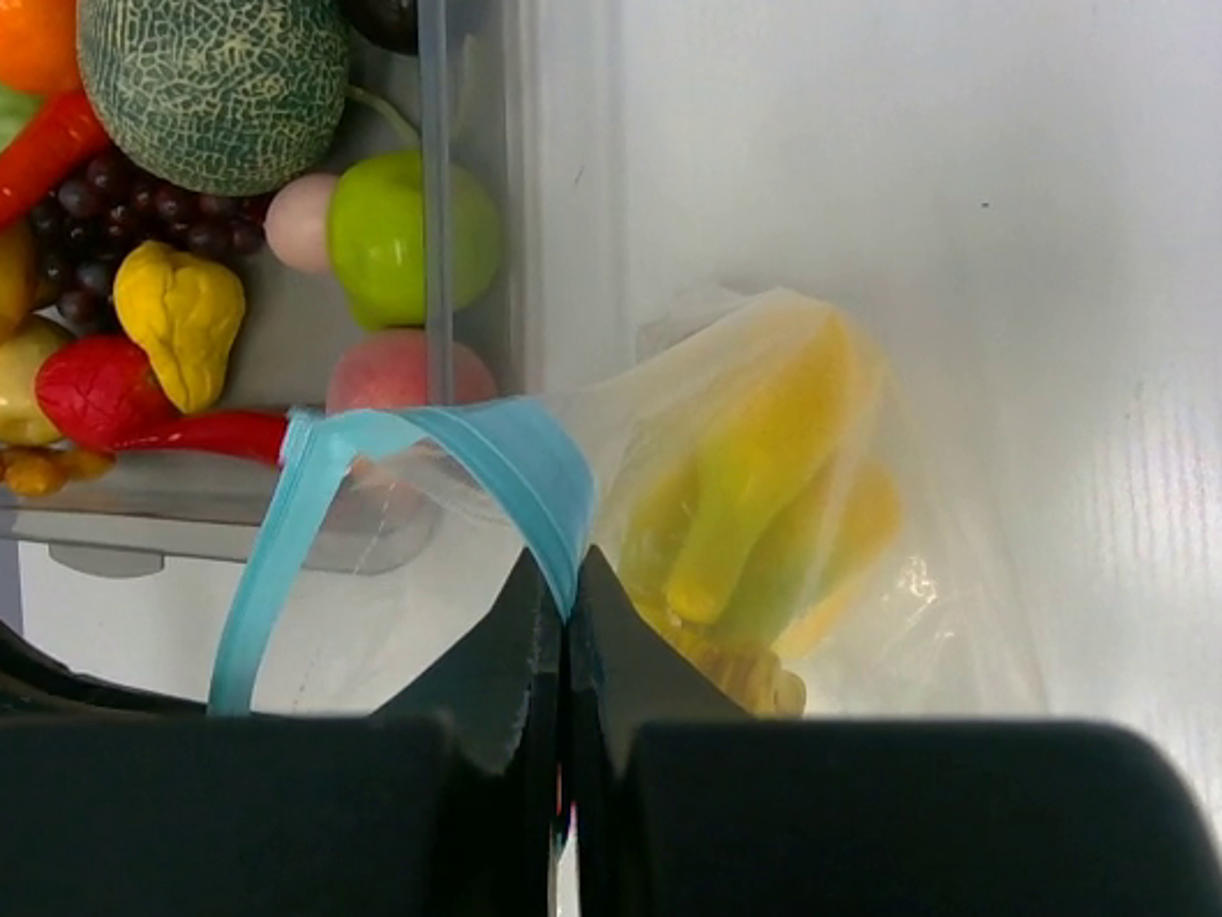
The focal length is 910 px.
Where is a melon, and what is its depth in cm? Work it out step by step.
Location: (213, 38)
Opposite edges: (79, 49), (347, 49)
Size in pixels = 347 - 79 = 268 px
Actual size: about 10.7 cm
Distance from the camera = focal length * actual size / size in pixels = 910 * 10.7 / 268 = 36.3 cm
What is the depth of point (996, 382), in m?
0.311
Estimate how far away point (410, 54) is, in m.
0.397
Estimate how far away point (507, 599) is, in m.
0.115
